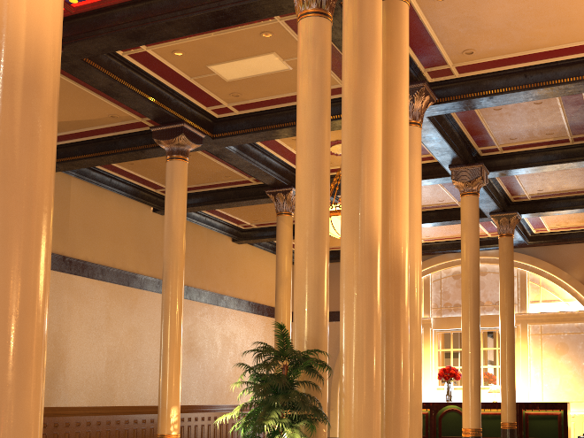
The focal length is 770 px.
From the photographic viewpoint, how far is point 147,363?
58.2ft

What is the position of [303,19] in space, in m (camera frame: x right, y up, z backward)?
(0.11, 2.00, -8.17)

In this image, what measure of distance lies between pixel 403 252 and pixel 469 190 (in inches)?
311

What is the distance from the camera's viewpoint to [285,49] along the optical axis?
10865 millimetres

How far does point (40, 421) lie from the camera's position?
283 centimetres

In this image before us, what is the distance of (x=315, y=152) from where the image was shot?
781cm

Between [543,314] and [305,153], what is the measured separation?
16.2 metres

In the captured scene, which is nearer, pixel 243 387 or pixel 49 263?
pixel 49 263

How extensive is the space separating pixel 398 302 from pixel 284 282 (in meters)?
9.02

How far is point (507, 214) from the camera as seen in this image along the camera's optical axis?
60.0 feet

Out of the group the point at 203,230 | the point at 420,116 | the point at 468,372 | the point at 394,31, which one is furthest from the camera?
the point at 203,230

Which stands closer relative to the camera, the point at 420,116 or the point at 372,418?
the point at 372,418

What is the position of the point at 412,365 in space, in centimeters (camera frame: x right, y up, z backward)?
(169, -201, -1034)

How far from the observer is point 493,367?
72.9ft

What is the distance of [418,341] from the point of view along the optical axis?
34.3 feet

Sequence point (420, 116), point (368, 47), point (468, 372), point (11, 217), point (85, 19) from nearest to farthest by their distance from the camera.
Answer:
1. point (11, 217)
2. point (368, 47)
3. point (85, 19)
4. point (420, 116)
5. point (468, 372)

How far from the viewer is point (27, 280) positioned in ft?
9.35

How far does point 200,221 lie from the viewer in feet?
65.1

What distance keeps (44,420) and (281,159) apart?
22.3 ft

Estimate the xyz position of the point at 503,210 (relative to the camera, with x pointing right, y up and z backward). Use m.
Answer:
(5.07, 0.20, -18.37)

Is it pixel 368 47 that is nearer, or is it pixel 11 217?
pixel 11 217

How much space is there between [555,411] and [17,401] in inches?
711

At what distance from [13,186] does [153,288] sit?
1561 cm
